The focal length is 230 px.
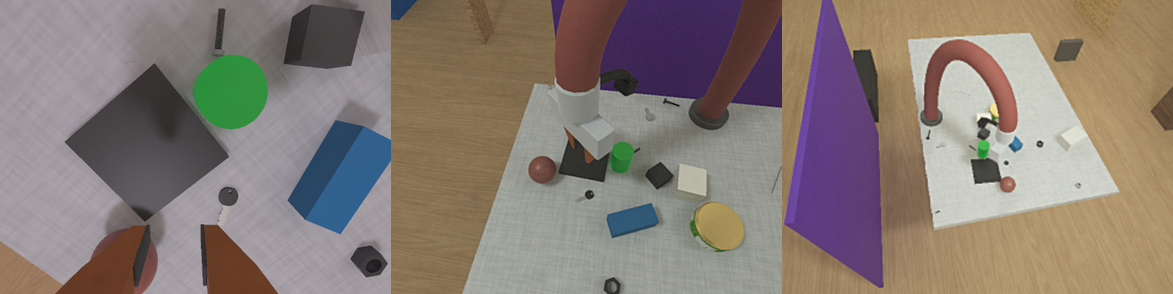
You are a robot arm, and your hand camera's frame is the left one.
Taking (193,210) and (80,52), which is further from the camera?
(193,210)

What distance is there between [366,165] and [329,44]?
0.098 m

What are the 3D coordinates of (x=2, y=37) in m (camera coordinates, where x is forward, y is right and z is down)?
(0.172, -0.148, -0.083)

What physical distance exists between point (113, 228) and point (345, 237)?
236mm

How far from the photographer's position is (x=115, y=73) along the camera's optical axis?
18.3cm

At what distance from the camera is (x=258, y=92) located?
13.6 centimetres

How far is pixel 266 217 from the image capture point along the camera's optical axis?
0.737 ft

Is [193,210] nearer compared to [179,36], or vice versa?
[179,36]

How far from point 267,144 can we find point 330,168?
5.4 cm

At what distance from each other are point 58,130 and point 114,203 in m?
0.080

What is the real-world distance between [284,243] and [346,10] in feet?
0.686

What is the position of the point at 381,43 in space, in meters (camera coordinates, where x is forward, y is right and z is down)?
(0.166, 0.137, -0.076)

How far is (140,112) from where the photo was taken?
185mm

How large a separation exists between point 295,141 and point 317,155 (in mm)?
24

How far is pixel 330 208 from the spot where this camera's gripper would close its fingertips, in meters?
0.136

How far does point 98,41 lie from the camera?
6.96 inches

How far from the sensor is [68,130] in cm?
19.3

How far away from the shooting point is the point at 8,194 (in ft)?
0.670

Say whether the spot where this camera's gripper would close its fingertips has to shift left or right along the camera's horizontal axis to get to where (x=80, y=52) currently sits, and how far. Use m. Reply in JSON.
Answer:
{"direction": "left", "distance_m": 0.079}

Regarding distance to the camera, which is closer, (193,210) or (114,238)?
(114,238)

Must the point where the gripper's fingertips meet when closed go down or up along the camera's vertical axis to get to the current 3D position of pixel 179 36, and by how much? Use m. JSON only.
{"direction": "up", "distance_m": 0.136}

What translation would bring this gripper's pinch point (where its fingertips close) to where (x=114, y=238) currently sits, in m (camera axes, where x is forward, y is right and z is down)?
(0.056, -0.055, 0.026)

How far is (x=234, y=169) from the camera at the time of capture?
21.0cm

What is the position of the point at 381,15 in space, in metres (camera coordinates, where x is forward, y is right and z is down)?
(0.153, 0.126, -0.089)

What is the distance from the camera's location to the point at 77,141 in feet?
0.617
